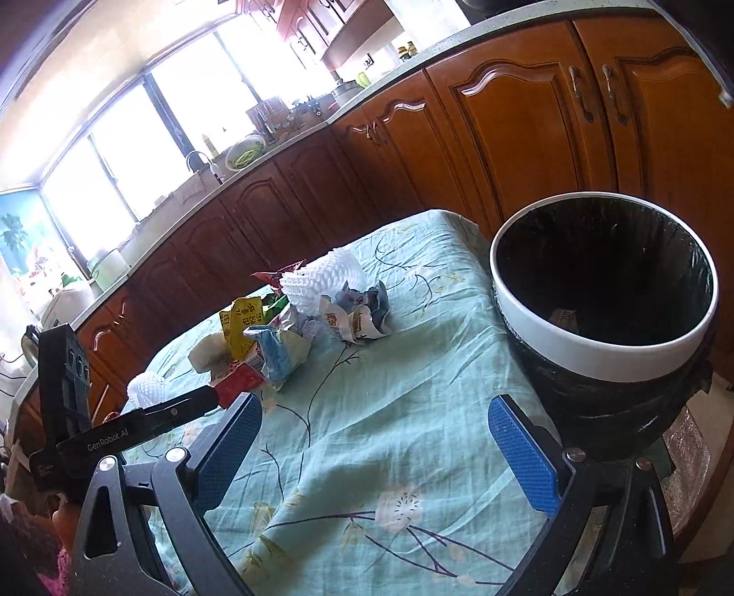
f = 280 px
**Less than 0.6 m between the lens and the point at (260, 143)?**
no

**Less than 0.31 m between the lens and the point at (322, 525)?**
yes

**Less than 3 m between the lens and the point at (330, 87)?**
yes

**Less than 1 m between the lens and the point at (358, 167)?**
no

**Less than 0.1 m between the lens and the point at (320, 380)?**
no

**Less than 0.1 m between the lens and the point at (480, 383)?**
no

